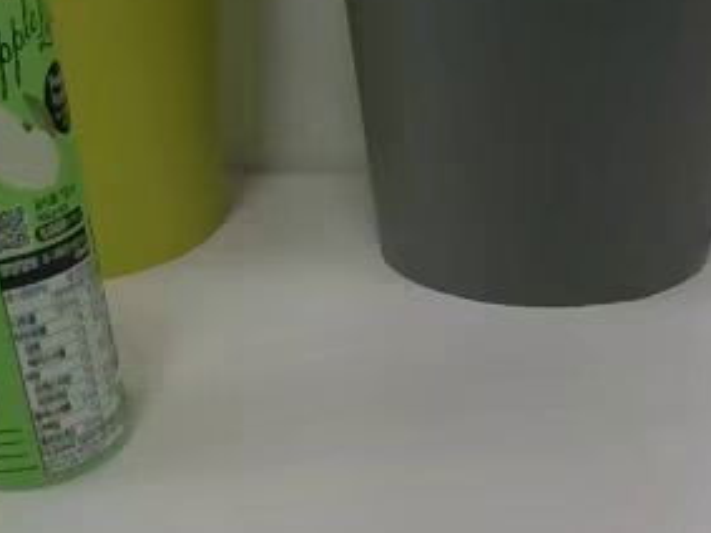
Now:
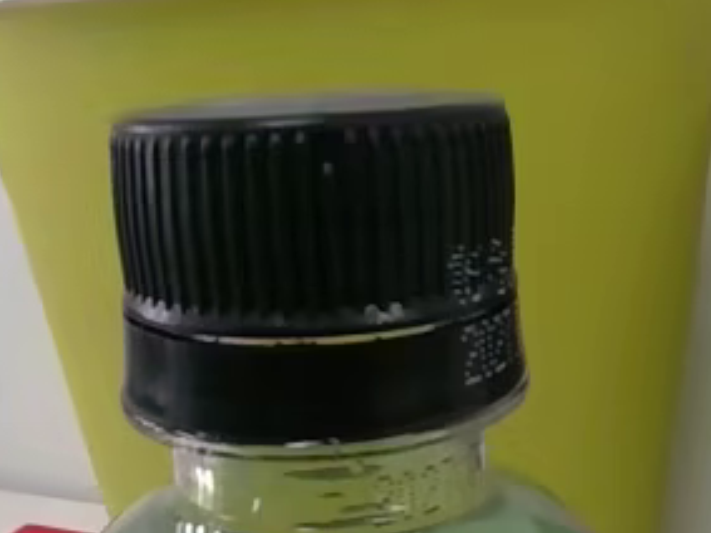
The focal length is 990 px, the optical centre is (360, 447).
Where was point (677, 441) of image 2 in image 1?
[255, 67]
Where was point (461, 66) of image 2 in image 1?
out of view
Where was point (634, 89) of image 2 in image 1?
out of view
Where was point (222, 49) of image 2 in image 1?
out of view
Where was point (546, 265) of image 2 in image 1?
out of view
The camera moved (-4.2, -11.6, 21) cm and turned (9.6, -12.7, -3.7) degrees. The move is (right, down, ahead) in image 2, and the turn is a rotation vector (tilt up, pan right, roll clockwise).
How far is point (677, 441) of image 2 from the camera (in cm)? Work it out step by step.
Match in image 1: (255, 67)
Lens distortion: small
Without the rotation = (255, 67) rotated by (-9.6, 12.7, 3.7) degrees = (494, 248)
Parallax in y = 248 - 441 = -193 px
Pixels from centre = 248 - 447 = -199 px
Depth = (focal length × move down - pixels from centre × move ahead) / parallax = (990 × (-11.6) - (-199) × 21) / (-193) = (-11484 - (-4179)) / (-193) = -7305 / (-193) = 37.8 cm
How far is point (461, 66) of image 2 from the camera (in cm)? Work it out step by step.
Match in image 1: out of view, so can't triangulate
Depth ≈ 18.3 cm
